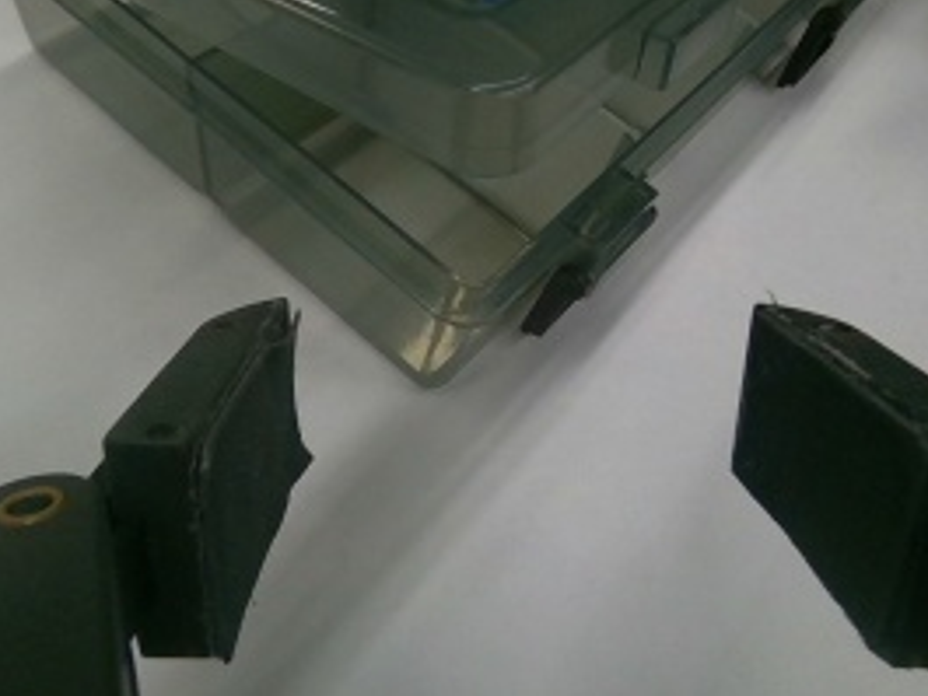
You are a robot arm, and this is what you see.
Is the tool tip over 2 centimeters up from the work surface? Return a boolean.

true

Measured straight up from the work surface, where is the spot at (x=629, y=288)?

about 0.0 centimeters

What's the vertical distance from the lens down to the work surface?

about 13.7 centimeters

